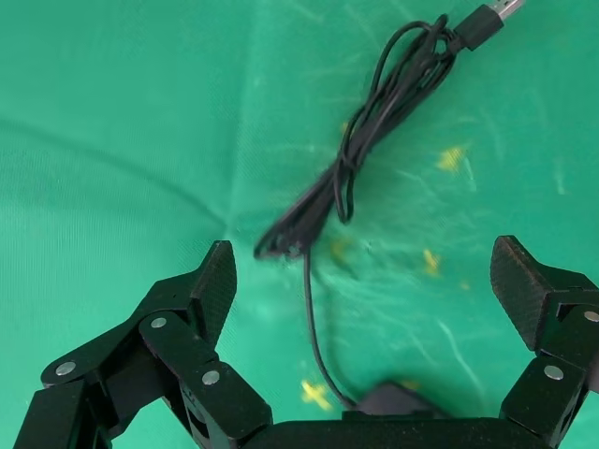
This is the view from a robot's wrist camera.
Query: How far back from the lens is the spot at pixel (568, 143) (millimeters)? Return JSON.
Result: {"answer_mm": 220}
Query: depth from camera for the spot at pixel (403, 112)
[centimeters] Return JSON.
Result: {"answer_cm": 20}
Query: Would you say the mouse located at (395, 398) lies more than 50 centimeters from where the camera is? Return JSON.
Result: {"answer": false}
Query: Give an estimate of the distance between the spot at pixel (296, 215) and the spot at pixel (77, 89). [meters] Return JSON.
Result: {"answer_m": 0.11}
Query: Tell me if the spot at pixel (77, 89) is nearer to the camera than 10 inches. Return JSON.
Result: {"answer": true}
